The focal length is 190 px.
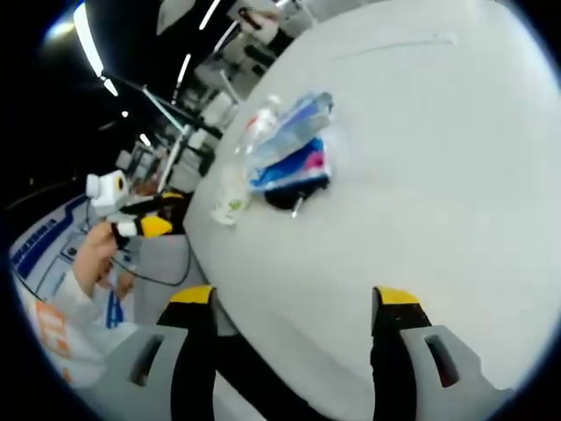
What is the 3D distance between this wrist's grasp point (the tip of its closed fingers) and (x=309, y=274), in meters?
0.064

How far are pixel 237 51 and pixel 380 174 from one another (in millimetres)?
4628

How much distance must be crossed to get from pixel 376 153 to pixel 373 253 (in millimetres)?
110

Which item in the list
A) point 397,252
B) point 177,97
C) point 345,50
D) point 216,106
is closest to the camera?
point 397,252

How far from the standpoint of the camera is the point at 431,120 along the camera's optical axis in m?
0.144

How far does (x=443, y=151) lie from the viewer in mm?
128

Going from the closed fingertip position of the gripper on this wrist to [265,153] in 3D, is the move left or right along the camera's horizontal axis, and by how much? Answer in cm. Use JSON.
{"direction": "left", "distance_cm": 3.7}

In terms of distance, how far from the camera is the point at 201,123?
685 mm

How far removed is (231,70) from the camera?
335.2 cm

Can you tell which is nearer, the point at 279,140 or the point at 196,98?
the point at 279,140

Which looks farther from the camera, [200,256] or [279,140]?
[200,256]

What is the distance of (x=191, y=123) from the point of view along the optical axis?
65.5cm

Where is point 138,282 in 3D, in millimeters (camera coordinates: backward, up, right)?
(-319, -193, -379)

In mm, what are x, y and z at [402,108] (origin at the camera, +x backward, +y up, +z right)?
(-175, 120, 140)

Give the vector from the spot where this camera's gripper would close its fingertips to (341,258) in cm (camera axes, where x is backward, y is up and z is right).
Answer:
(-4.4, 0.4, 3.9)

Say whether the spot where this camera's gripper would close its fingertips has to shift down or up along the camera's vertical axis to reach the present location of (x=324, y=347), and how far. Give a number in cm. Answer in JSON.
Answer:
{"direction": "down", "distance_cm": 8.3}

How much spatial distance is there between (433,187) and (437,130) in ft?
0.225

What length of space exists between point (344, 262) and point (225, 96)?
6.809ft

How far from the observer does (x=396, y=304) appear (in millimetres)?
75

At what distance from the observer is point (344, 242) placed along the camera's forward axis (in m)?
0.176

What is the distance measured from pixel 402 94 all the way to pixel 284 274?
27.9 centimetres

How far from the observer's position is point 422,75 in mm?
162

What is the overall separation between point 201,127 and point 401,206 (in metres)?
0.811

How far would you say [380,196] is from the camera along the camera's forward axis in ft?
0.545

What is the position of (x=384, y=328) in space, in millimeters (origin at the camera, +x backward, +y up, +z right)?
(-66, -59, 45)

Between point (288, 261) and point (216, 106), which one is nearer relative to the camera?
point (288, 261)

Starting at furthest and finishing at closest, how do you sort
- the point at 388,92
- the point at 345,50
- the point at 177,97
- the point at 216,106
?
the point at 177,97 → the point at 216,106 → the point at 345,50 → the point at 388,92
